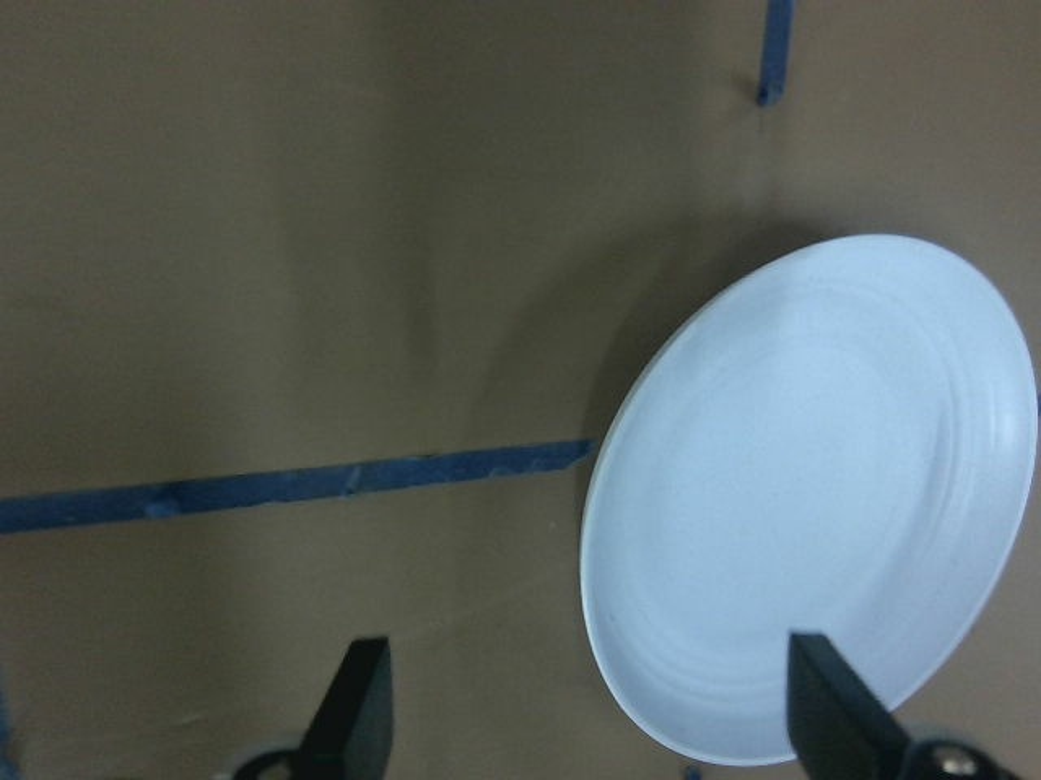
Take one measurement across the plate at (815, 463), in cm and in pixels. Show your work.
Physical span: about 20.1 cm
Edge pixels: (680, 751), (933, 245)
Apparent span = sqrt((933 - 680)^2 + (751 - 245)^2) = 566 px
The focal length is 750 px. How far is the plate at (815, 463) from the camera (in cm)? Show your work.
Depth = focal length * physical span / apparent span = 750 * 20.1 / 566 = 26.6 cm
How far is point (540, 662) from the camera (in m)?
0.271
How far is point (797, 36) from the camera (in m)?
0.239
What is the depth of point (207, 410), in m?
0.207
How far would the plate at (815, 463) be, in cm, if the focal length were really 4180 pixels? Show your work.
Depth = focal length * physical span / apparent span = 4180 * 20.1 / 566 = 148.4 cm
